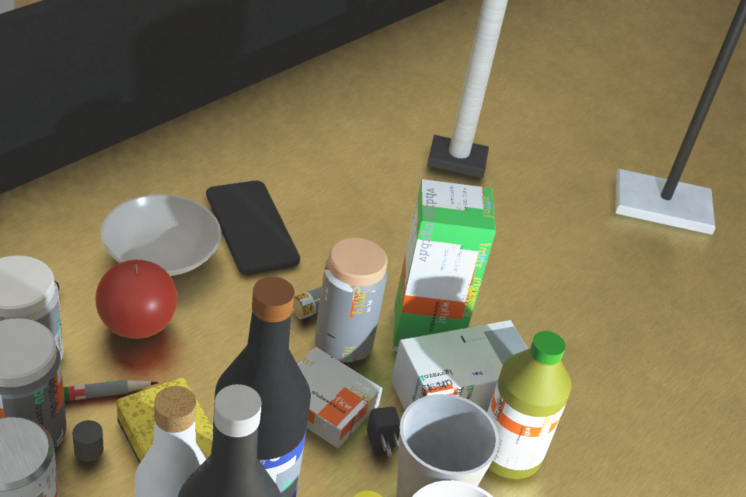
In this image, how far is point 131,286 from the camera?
1.065 metres

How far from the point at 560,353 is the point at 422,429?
0.482 ft

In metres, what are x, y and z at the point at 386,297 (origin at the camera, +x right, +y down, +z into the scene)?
(0.016, 0.055, 1.210)

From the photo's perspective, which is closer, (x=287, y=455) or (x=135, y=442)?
(x=287, y=455)

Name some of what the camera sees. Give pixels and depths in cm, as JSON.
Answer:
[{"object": "marker", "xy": [103, 389], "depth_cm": 104.2}, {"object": "plug", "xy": [384, 429], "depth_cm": 102.6}]

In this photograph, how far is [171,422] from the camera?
760 mm

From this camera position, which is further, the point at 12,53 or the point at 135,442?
the point at 12,53

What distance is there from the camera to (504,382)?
98.4 centimetres

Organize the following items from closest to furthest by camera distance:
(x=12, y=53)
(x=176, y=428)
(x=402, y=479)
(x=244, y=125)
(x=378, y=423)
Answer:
(x=176, y=428)
(x=402, y=479)
(x=378, y=423)
(x=12, y=53)
(x=244, y=125)

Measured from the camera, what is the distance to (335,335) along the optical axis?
1.096 metres

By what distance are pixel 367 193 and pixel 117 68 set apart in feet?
1.248

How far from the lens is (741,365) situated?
1206mm

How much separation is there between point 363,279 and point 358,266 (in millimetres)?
15

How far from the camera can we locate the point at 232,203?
50.41 inches

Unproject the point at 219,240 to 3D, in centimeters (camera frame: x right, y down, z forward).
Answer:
(-17.3, -0.9, 119.5)

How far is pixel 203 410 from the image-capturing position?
1.055m

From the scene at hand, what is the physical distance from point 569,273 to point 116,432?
22.45 inches

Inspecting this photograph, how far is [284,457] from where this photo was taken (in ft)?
2.782
